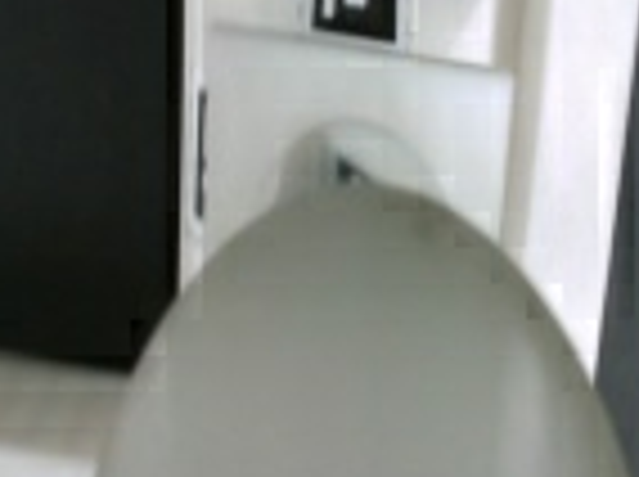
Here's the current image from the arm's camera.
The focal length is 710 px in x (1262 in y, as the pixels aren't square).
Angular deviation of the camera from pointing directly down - 19°
